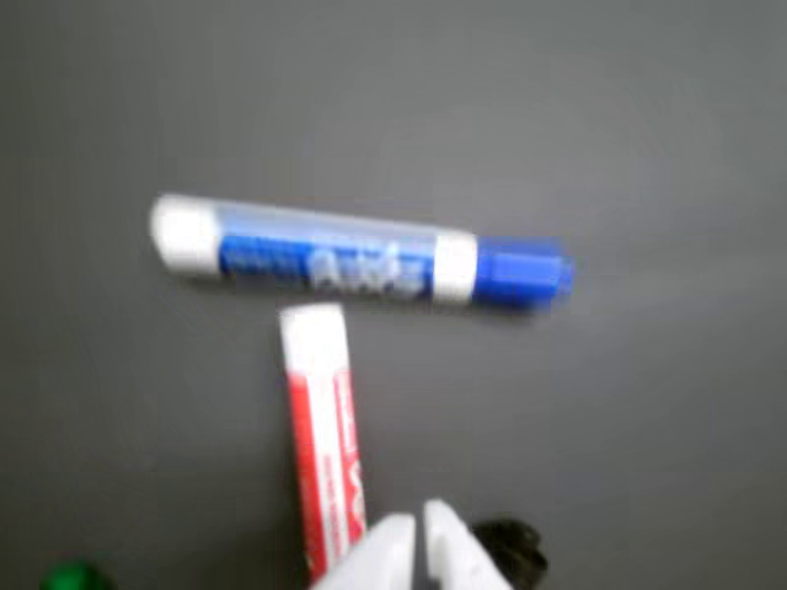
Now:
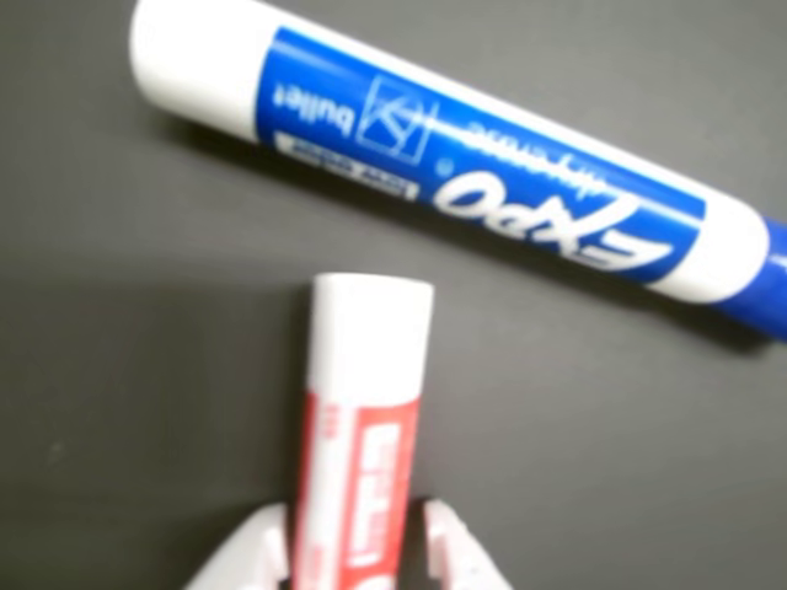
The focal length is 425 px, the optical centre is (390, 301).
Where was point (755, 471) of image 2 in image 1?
[556, 398]
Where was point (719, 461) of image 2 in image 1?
[528, 395]
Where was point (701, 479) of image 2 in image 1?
[521, 410]
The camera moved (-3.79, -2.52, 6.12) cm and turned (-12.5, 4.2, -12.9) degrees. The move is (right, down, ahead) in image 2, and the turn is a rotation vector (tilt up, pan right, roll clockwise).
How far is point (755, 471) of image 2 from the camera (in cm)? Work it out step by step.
Match in image 1: (556, 398)
Lens distortion: small
Corrected for the turn = (556, 398) rotated by (12.5, -4.2, 12.9) degrees = (502, 332)
Shift in x = 502 - 755 = -253 px
Pixels from centre = 502 - 390 = 112 px
Depth = (focal length * move right - pixels from centre * move ahead) / shift = (425 * (-3.79) - 112 * 6.12) / (-253) = (-1610.75 - 685.44) / (-253) = -2296.19 / (-253) = 9.1 cm
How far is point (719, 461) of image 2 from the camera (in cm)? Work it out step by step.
Match in image 1: (528, 395)
Lens distortion: small
Corrected for the turn = (528, 395) rotated by (12.5, -4.2, 12.9) degrees = (478, 324)
Shift in x = 478 - 719 = -241 px
Pixels from centre = 478 - 390 = 88 px
Depth = (focal length * move right - pixels from centre * move ahead) / shift = (425 * (-3.79) - 88 * 6.12) / (-241) = (-1610.75 - 538.56) / (-241) = -2149.31 / (-241) = 8.9 cm
